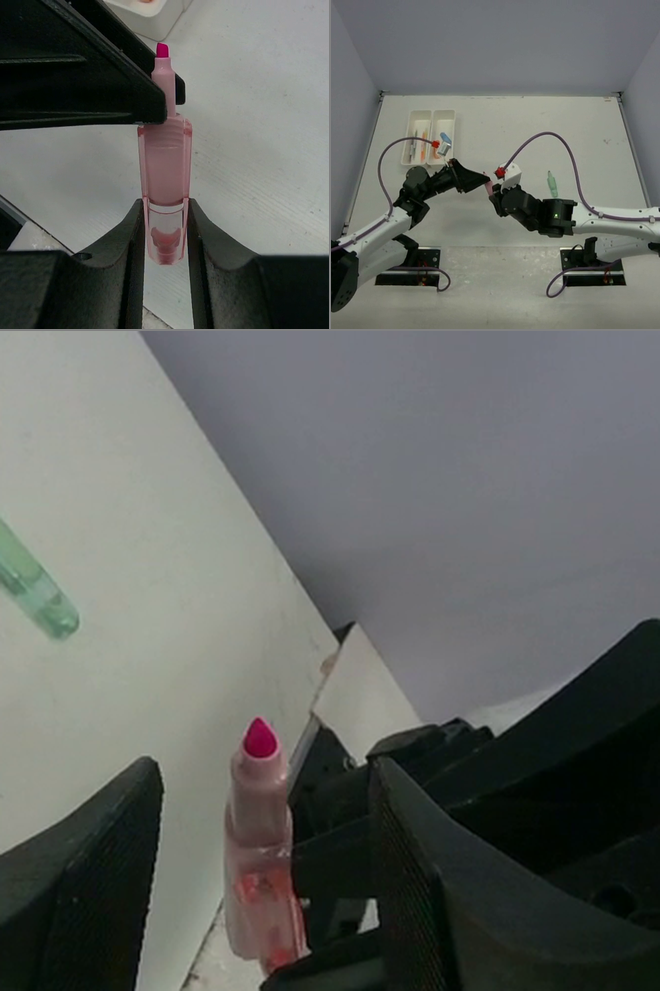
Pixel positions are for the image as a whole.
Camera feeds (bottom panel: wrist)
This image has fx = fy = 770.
- Of the point at (x=500, y=608) and the marker near (x=263, y=845), which has the smaller depth?
- the marker near (x=263, y=845)
- How far off is the point at (x=230, y=956) from whoever took this picture?
- 17.3 inches
- Estimate the camera's range to the point at (x=70, y=357).
- 22.8 inches
- How far from the marker near (x=263, y=845) is the point at (x=119, y=448)?
- 18.9 inches
- Next, the distance between the point at (x=437, y=952) and the point at (x=230, y=956).
- 15.4 inches
- Depth of the point at (x=119, y=448) from the viewer?
- 22.9 inches
- Checking: how far is the point at (x=437, y=952) from my camera right now?
- 3.2 inches
